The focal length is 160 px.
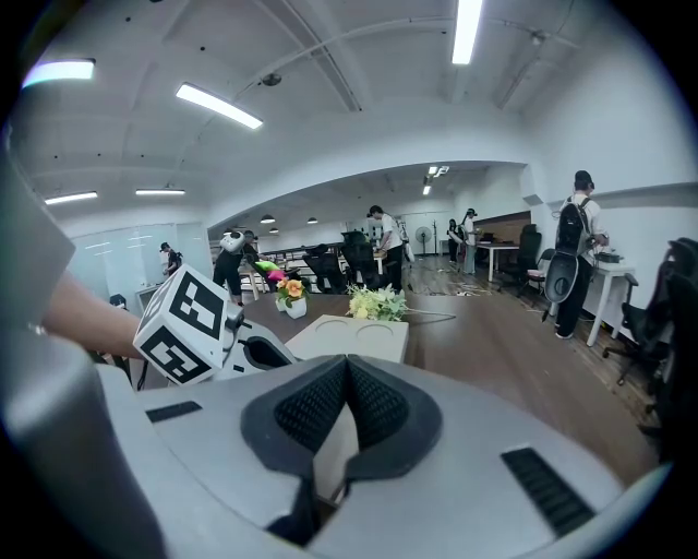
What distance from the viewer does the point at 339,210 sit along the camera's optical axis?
4.580 m

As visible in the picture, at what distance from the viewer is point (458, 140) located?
1.791m

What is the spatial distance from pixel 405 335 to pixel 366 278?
1749mm

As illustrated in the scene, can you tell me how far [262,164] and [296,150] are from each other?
0.912m

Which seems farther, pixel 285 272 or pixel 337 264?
pixel 285 272

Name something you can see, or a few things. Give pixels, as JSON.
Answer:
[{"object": "backpack", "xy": [576, 247]}]

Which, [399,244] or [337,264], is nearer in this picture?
[337,264]

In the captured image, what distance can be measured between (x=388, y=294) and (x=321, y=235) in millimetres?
4537

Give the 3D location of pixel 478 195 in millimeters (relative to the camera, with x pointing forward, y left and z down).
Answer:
(3384, -3316, -2086)

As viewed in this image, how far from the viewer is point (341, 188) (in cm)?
432.6

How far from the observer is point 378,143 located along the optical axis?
2.226 meters

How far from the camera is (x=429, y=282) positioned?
3.325 metres

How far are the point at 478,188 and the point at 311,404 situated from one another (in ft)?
17.019

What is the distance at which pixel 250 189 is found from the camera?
324.0 centimetres

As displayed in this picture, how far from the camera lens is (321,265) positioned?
6.806 feet

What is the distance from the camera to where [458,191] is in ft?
13.897

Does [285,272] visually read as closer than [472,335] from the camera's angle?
No

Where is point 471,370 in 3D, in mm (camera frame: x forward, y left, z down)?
(249, -234, 182)
